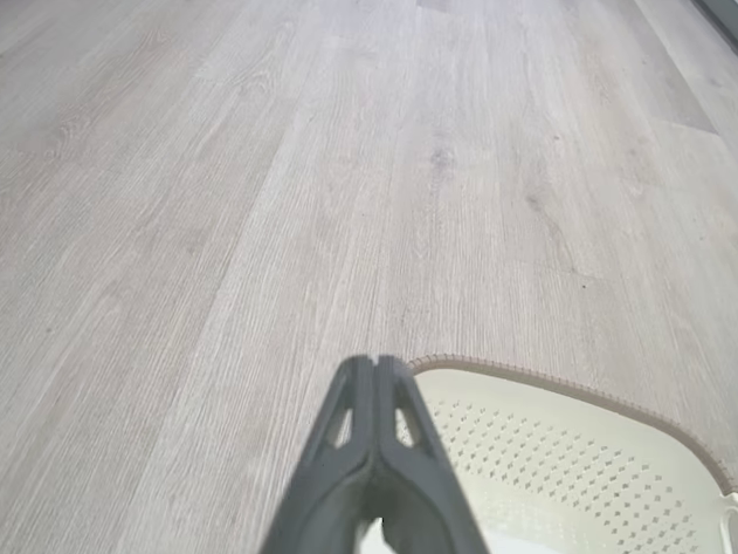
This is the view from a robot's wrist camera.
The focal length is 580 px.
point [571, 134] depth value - 1.178 meters
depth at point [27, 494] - 0.502 meters
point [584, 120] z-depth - 1.229 meters
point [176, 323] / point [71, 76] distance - 0.572 meters
